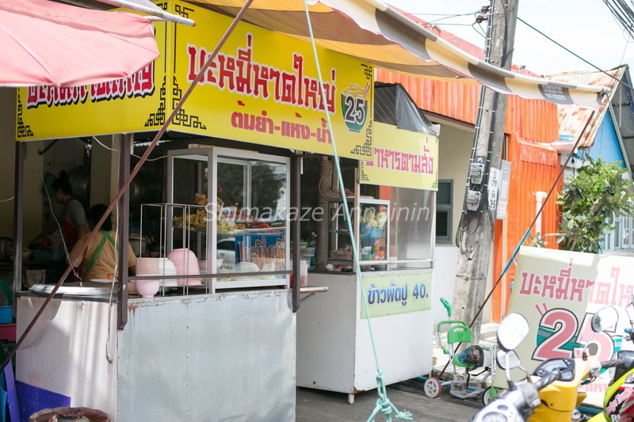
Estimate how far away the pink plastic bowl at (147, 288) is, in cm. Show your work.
Opposite edges: (135, 286), (160, 286)
Real span ≈ 17.1 cm
Apparent span = 160 − 135 = 25 px
Focal length ≈ 670 px
Distance = focal length × real span / apparent span = 670 × 17.1 / 25 = 458.3 cm
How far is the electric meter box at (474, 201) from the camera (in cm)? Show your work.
Opposite edges: (474, 190), (474, 211)
Real span ≈ 22.5 cm
Apparent span = 211 − 190 = 21 px
Distance = focal length × real span / apparent span = 670 × 22.5 / 21 = 717.9 cm
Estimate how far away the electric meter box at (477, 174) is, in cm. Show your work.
Opposite edges: (477, 162), (475, 184)
Real span ≈ 23.5 cm
Apparent span = √((477 − 475)² + (184 − 162)²) = 22 px
Distance = focal length × real span / apparent span = 670 × 23.5 / 22 = 715.7 cm
